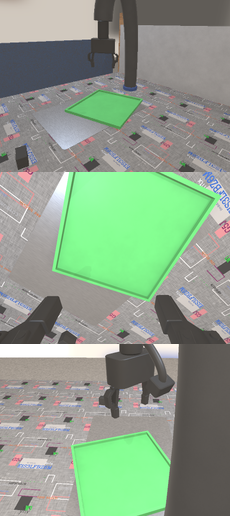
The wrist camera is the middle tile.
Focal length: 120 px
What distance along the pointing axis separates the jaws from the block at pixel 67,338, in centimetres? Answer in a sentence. For the fingertips to be even with the block at pixel 67,338, the arm must advance 16.8 cm.
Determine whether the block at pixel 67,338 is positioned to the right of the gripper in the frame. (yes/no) No
